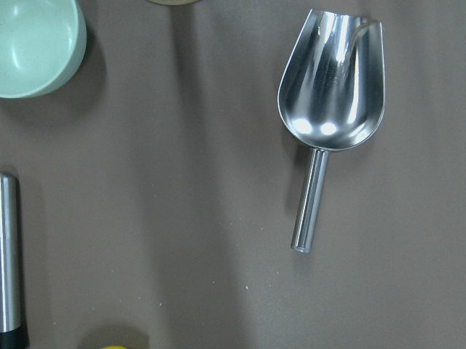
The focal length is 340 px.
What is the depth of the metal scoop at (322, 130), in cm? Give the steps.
Actual size ≈ 7.5 cm
Edges: (290, 130), (374, 130)
Size in the image = 374 - 290 = 84 px
Depth = focal length * actual size / size in the image = 340 * 7.5 / 84 = 30.4 cm
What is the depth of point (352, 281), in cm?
35.0
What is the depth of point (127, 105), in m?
0.365
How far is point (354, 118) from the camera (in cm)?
31.7
